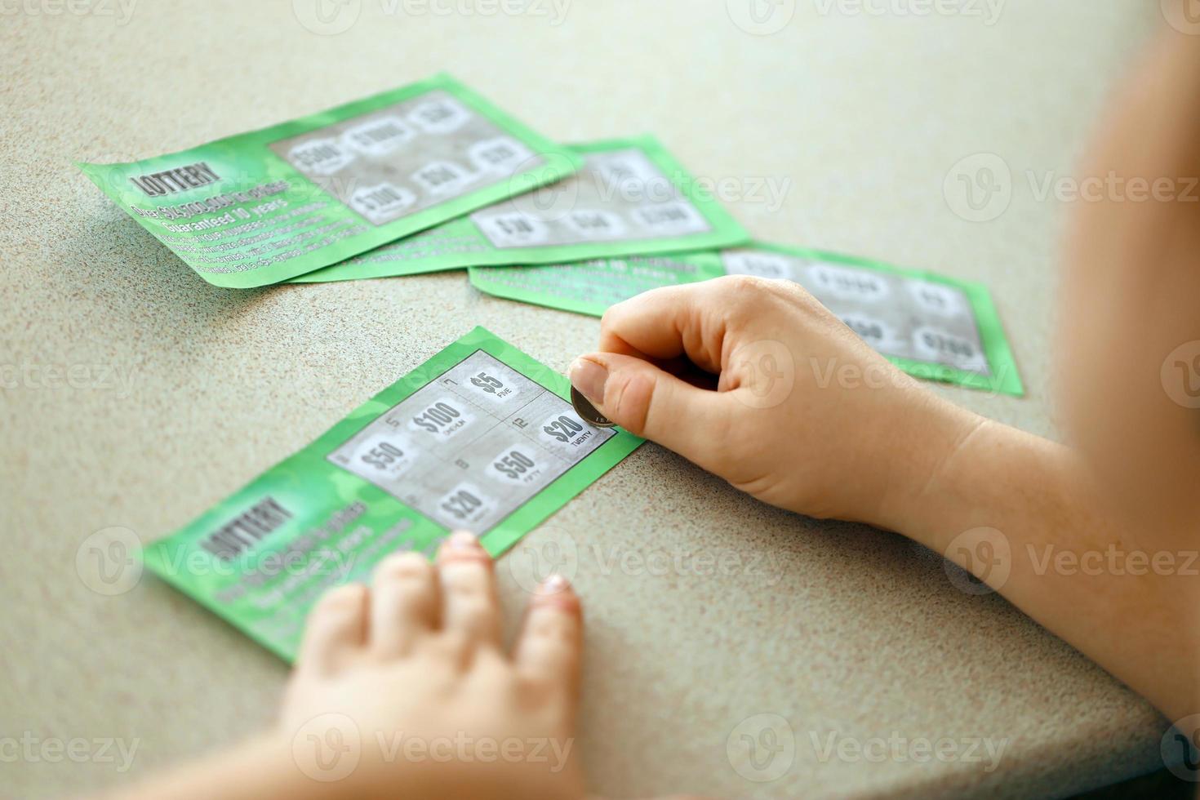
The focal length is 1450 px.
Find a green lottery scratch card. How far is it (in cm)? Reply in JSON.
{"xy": [835, 281], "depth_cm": 42.8}
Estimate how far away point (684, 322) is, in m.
0.353
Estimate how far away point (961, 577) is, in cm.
34.5
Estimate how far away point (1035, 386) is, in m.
0.408
